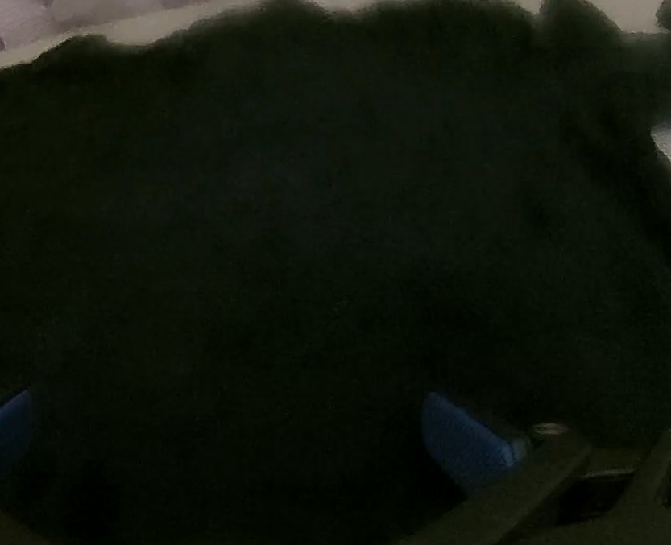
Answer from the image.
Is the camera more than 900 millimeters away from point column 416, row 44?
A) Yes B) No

B) No

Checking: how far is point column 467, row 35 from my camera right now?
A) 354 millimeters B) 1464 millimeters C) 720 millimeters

A) 354 millimeters

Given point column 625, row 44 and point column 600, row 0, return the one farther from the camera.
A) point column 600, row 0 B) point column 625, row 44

A) point column 600, row 0

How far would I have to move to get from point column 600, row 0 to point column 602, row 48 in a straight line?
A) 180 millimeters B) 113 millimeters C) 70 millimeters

A) 180 millimeters

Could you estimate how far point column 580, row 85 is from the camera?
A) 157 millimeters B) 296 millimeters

B) 296 millimeters

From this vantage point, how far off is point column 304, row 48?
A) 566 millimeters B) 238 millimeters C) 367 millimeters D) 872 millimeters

C) 367 millimeters

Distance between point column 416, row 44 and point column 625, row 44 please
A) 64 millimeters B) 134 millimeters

B) 134 millimeters

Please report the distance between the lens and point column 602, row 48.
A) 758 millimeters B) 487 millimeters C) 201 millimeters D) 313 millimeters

D) 313 millimeters

